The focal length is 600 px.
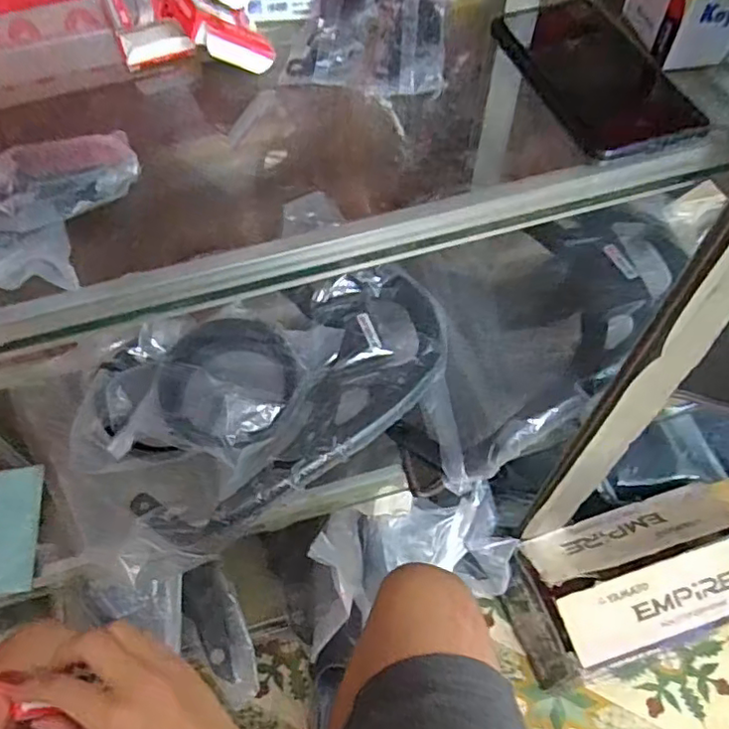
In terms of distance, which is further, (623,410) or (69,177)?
(623,410)

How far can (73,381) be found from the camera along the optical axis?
2.460 feet

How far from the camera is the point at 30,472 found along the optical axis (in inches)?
26.16

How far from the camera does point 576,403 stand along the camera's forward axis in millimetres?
636

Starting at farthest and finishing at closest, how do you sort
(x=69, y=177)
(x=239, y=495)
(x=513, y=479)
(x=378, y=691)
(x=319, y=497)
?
(x=513, y=479)
(x=319, y=497)
(x=239, y=495)
(x=378, y=691)
(x=69, y=177)

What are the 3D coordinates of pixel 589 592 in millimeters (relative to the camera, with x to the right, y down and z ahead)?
(309, 318, 816)

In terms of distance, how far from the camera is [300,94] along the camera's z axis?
2.510 feet

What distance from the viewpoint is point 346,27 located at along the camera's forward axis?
0.472 metres

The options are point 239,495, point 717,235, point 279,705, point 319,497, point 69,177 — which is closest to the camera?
point 69,177

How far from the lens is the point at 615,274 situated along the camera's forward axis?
0.708m

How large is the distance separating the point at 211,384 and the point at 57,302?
13.60 inches

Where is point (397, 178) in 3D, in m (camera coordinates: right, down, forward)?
(0.041, -0.238, 0.822)

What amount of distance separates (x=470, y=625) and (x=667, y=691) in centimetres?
60.1

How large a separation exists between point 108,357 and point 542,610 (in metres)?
0.682

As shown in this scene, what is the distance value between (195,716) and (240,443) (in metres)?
0.313

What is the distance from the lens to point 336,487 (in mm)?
695

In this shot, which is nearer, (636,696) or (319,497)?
(319,497)

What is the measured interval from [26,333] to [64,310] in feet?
0.083

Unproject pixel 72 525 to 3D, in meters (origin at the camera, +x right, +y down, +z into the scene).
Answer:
(-0.327, 0.182, 0.635)

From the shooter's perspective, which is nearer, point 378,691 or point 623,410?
point 378,691

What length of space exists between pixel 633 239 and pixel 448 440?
322mm

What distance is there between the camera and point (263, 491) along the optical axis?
58.2 cm

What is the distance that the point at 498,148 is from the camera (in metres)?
0.768
